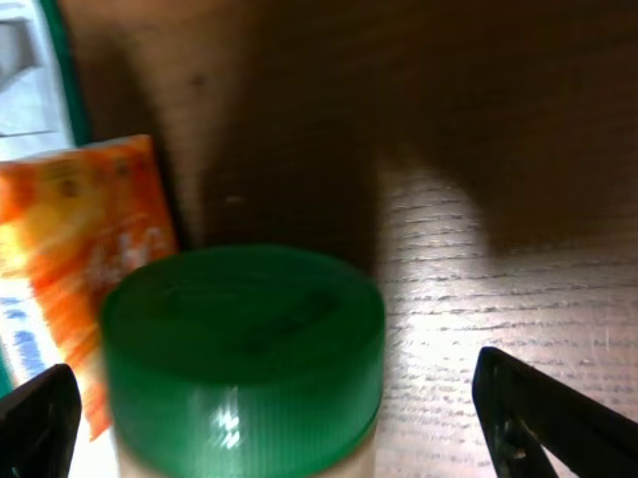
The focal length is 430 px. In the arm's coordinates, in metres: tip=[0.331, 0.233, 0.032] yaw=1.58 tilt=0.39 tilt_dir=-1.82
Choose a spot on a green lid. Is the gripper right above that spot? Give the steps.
Green lid: pixel (245, 325)
Going straight down, the gripper lands at: (265, 395)
Error right in the picture ~ -0.004 m
Error up in the picture ~ 0.018 m
Picture right, in the arm's axes = (cos(yaw), sin(yaw)) = (cos(1.58), sin(1.58)) = (-0.009, 1.000)
Picture up, in the arm's axes = (-sin(yaw), cos(yaw)) = (-1.000, -0.009)
Move = error right * picture right + error up * picture up = -0.004 * (-0.009, 1.000) + 0.018 * (-1.000, -0.009) = (-0.018, -0.004) m
New position = tip + move = (0.331, 0.233) + (-0.018, -0.004) = (0.313, 0.229) m
Length of the move = sqrt((-0.018)**2 + (-0.004)**2) = 0.018 m
Lined up (within 0.02 m)? 0.018 < 0.02, so yes
